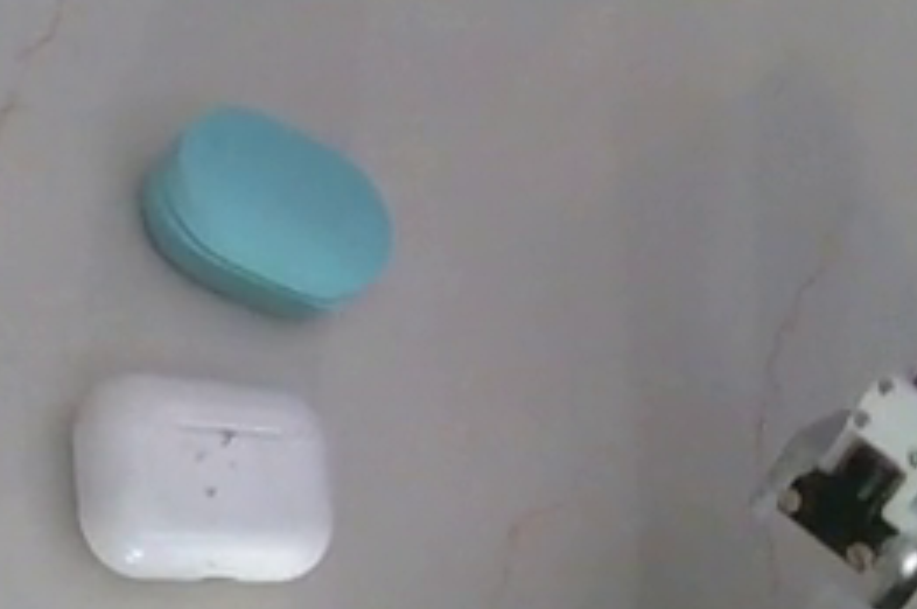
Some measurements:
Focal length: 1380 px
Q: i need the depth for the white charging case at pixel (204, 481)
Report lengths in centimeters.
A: 28.9
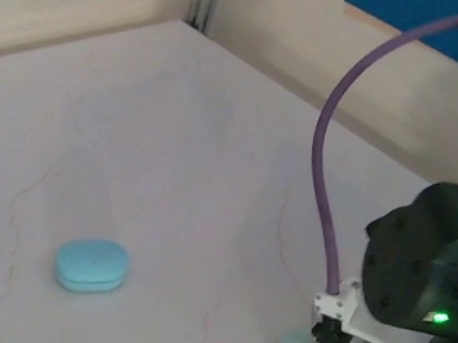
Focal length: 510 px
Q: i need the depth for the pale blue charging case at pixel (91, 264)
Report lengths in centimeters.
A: 41.3
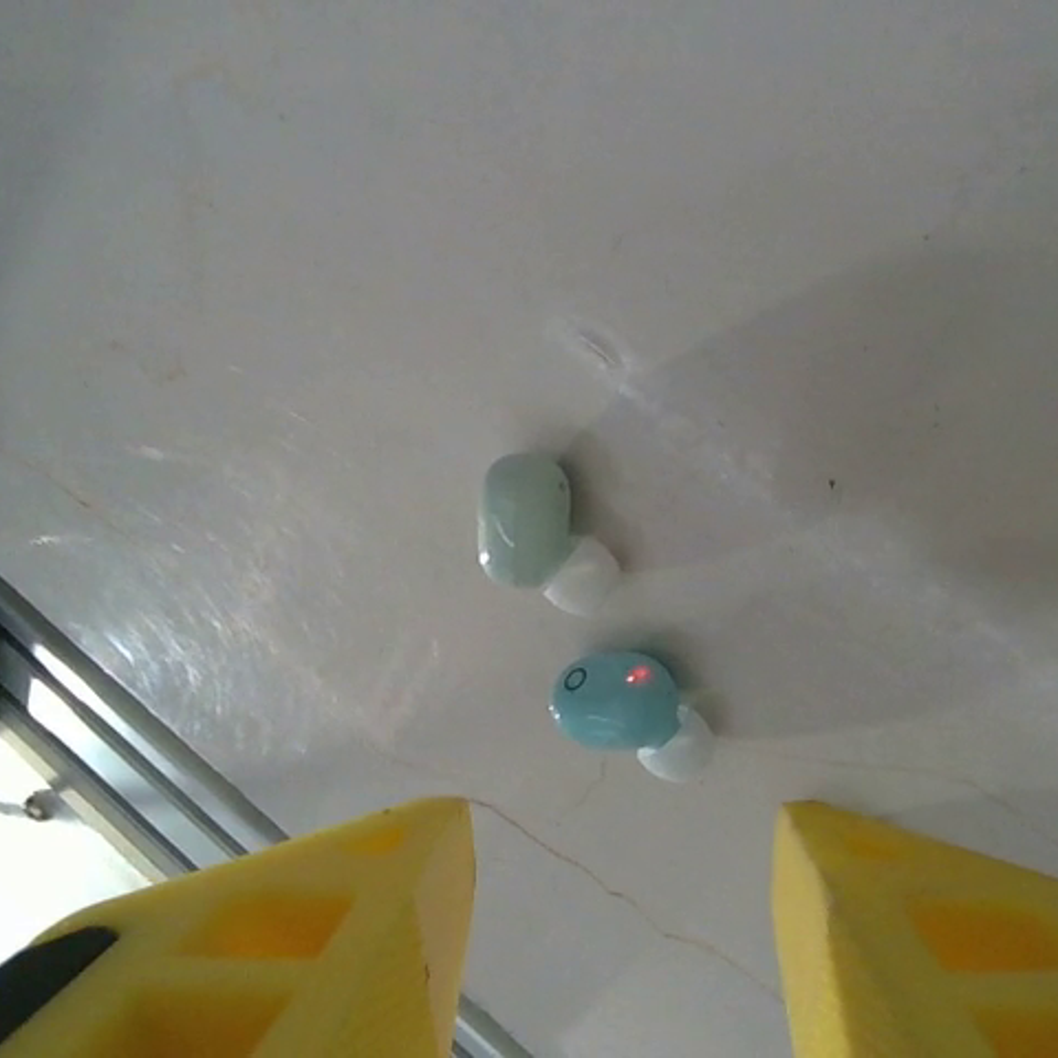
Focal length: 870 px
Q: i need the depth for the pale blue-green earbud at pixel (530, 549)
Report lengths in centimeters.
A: 13.1
